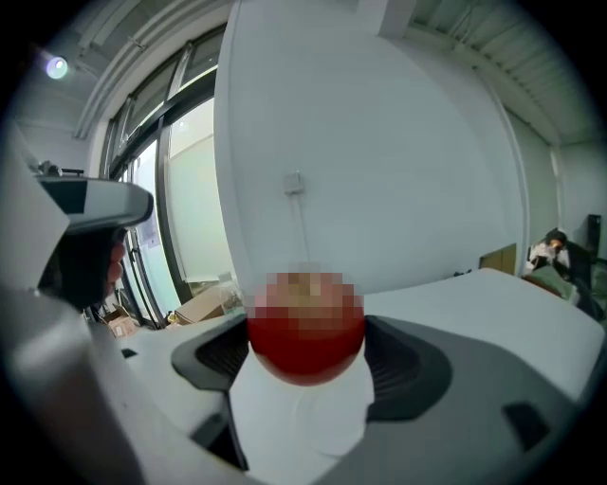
distance the spot at pixel (x=349, y=371) to the spot at pixel (x=352, y=203) (centimetres): 57
distance from the spot at pixel (x=377, y=134) to the spot at pixel (x=431, y=216) (centimetres): 46
depth of the spot at pixel (x=261, y=270) (centimetres): 67
the spot at pixel (x=196, y=314)–the spot at pixel (x=261, y=270) distance (centimetres): 35
far object the spot at pixel (x=196, y=314) vs the spot at pixel (x=431, y=216): spot at pixel (x=431, y=216)
